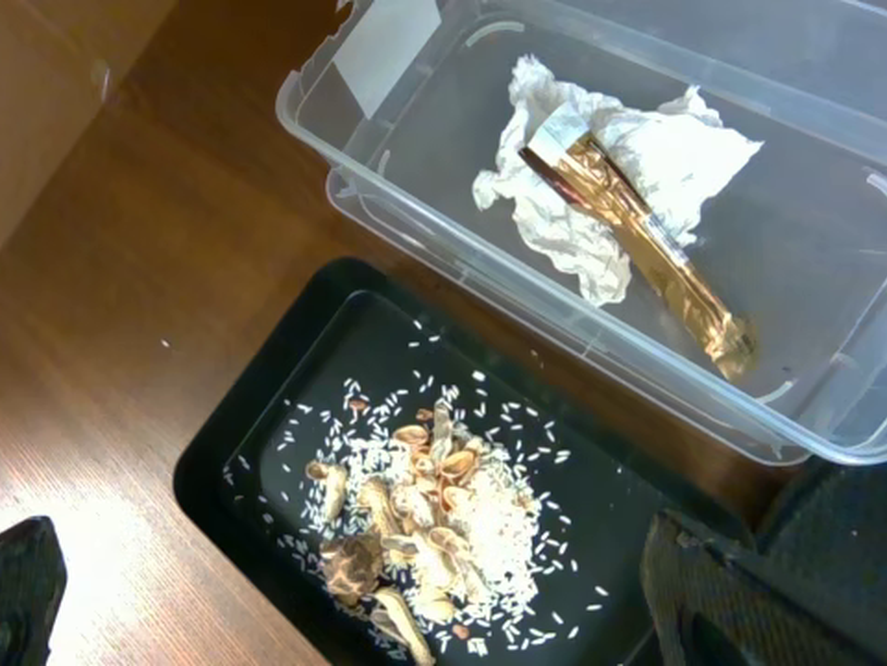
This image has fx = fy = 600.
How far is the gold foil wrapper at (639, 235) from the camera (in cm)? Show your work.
Actual span: about 14.8 cm
Opposite edges: (560, 150), (755, 360)
Span in the image = sqrt((755 - 560)^2 + (360 - 150)^2) = 287 px
Distance = focal length * actual span / span in the image = 600 * 14.8 / 287 = 30.9 cm
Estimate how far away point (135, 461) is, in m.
0.430
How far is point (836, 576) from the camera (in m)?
0.291
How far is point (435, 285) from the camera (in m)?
0.389
